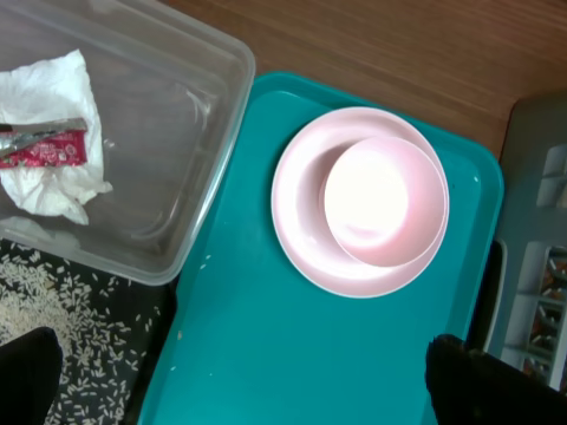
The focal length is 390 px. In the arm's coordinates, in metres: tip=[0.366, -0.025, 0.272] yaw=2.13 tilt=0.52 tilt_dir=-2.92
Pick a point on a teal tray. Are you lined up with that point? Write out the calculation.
Teal tray: pixel (287, 353)
Where the gripper would land: (190, 257)
Offset right in the picture ≈ 0.097 m
Offset up in the picture ≈ -0.096 m
Picture right, in the arm's axes = (cos(yaw), sin(yaw)) = (cos(2.13), sin(2.13)) = (-0.531, 0.848)
Picture up, in the arm's axes = (-sin(yaw), cos(yaw)) = (-0.848, -0.531)
Move = offset right * picture right + offset up * picture up = 0.097 * (-0.531, 0.848) + (-0.096) * (-0.848, -0.531) = (0.030, 0.133) m
Goal = tip + move = (0.366, -0.025) + (0.030, 0.133) = (0.396, 0.108) m
Length of the move = sqrt(0.030^2 + 0.133^2) = 0.136 m
Lined up (within 0.02 m)? 0.136 >= 0.02, so no
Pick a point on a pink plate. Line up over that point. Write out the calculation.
Pink plate: pixel (345, 276)
Where the gripper would land: (190, 257)
Offset right in the picture ≈ 0.152 m
Offset up in the picture ≈ -0.019 m
Picture right, in the arm's axes = (cos(yaw), sin(yaw)) = (cos(2.13), sin(2.13)) = (-0.531, 0.848)
Picture up, in the arm's axes = (-sin(yaw), cos(yaw)) = (-0.848, -0.531)
Move = offset right * picture right + offset up * picture up = 0.152 * (-0.531, 0.848) + (-0.019) * (-0.848, -0.531) = (-0.065, 0.139) m
Goal = tip + move = (0.366, -0.025) + (-0.065, 0.139) = (0.301, 0.114) m
Length of the move = sqrt((-0.065)^2 + 0.139^2) = 0.153 m
Already lined up (within 0.02 m)? 0.153 >= 0.02, so no
